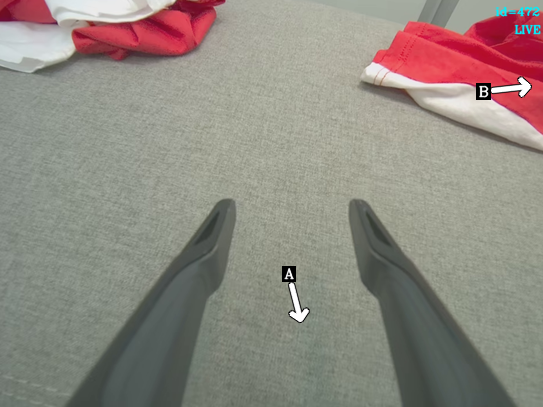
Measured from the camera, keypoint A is 13 cm away.
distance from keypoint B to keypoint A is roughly 25 cm
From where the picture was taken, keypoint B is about 20 cm away.
